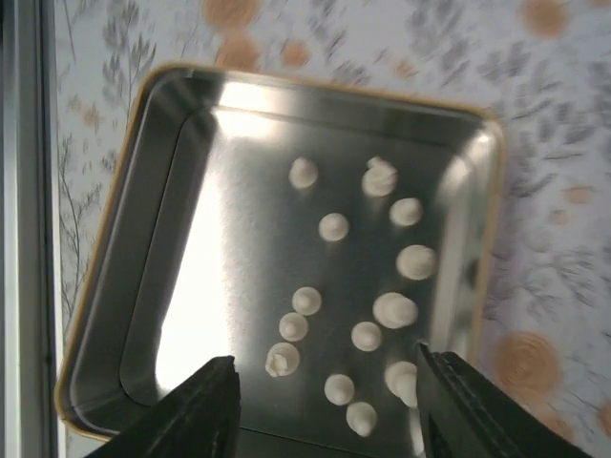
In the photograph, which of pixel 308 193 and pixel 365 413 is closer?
pixel 365 413

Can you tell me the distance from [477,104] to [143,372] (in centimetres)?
25.5

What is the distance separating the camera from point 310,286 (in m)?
0.24

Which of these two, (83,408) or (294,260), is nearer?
(83,408)

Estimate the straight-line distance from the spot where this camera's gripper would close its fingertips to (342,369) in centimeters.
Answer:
13.9

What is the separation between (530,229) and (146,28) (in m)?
0.28

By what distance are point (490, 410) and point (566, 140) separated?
0.24m

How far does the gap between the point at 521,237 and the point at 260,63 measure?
0.20 metres

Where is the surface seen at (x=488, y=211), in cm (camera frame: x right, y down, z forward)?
(8.7, -0.8, 18.9)

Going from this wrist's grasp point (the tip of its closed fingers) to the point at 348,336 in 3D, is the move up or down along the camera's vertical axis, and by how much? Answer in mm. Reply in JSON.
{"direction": "down", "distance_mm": 25}

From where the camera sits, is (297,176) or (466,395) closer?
(466,395)

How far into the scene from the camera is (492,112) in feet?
0.81

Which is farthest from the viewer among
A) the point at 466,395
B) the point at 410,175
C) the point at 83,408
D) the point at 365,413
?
the point at 410,175

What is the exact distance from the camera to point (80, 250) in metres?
0.26

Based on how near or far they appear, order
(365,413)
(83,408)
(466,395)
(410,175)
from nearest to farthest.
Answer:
1. (466,395)
2. (83,408)
3. (365,413)
4. (410,175)

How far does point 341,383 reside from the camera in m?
0.22

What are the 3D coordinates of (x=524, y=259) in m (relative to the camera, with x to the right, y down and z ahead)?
(0.127, 0.018, 0.230)

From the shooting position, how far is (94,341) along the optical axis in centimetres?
20.2

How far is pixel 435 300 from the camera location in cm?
22.7

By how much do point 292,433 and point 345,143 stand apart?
6.60 inches

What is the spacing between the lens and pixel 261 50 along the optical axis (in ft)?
0.88

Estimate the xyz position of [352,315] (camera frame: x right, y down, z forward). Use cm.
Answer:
(2.7, 4.9, 23.0)

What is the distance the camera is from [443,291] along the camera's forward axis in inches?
8.94

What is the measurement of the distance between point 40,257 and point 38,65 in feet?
0.42

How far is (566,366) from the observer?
21.8cm

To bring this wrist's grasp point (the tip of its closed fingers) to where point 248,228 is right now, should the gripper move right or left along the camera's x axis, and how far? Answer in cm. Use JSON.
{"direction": "left", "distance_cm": 4.0}

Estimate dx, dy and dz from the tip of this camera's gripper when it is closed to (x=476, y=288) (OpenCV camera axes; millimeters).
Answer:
(72, -7, 90)
